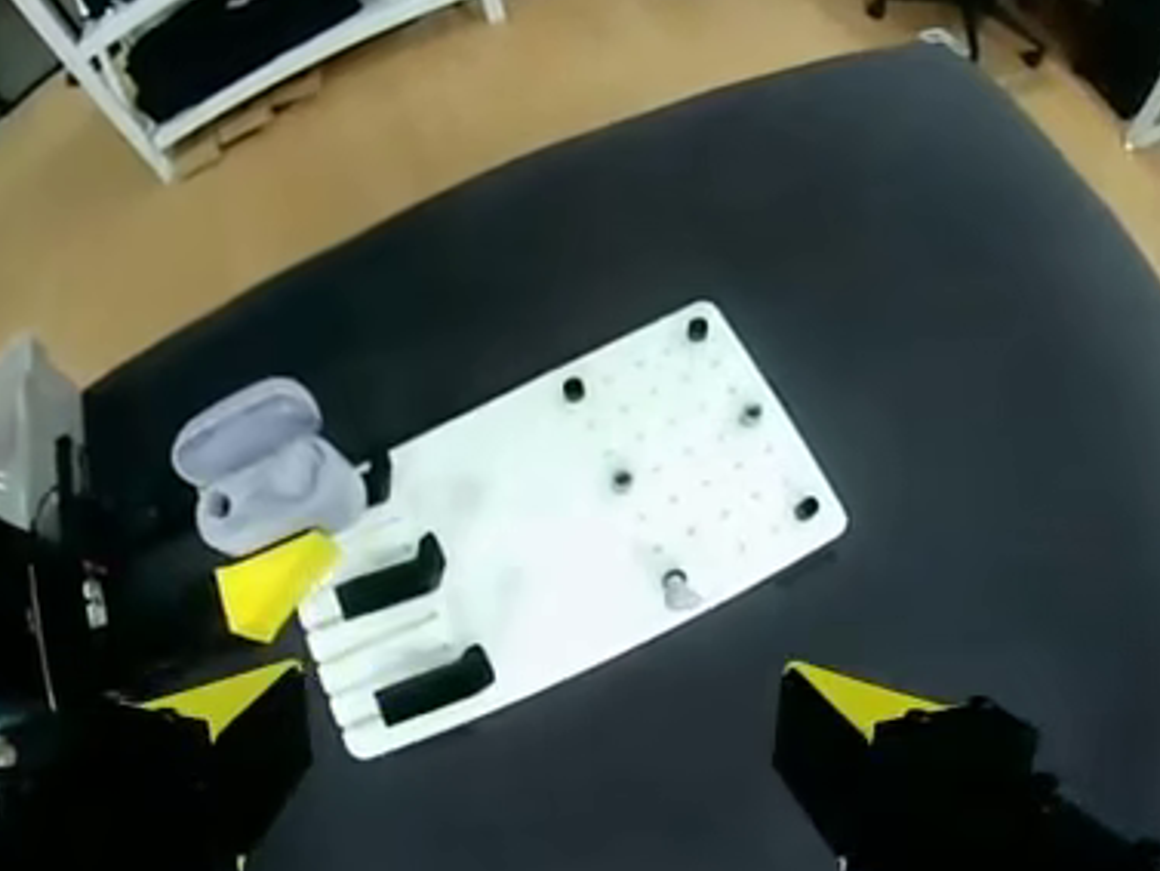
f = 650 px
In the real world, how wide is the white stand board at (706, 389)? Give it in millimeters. Just about 159 millimeters.
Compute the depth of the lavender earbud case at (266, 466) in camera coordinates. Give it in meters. About 0.178 meters.
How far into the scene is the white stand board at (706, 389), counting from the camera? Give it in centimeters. 36.2 centimeters or so.
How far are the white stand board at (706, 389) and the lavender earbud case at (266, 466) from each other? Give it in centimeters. 25.1 centimeters or so.
